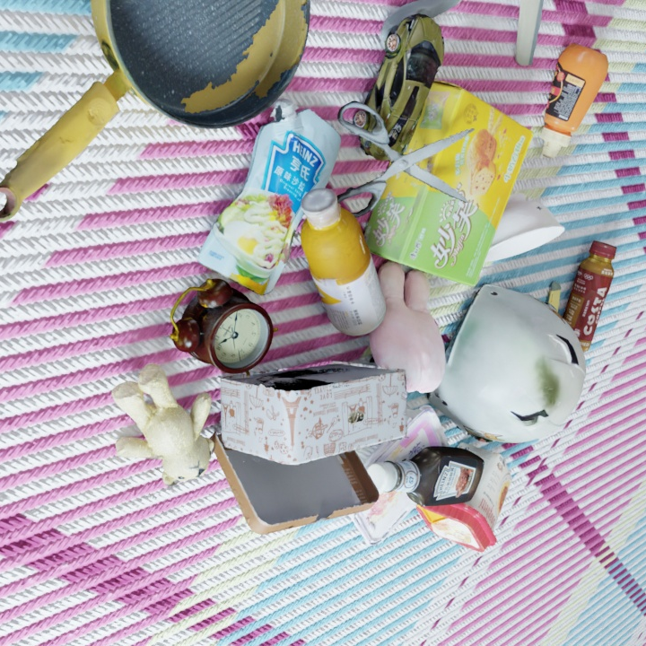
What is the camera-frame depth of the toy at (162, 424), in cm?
81.1
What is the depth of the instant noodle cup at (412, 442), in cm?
109.7
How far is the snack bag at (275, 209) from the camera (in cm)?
82.8
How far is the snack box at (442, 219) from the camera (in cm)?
98.3
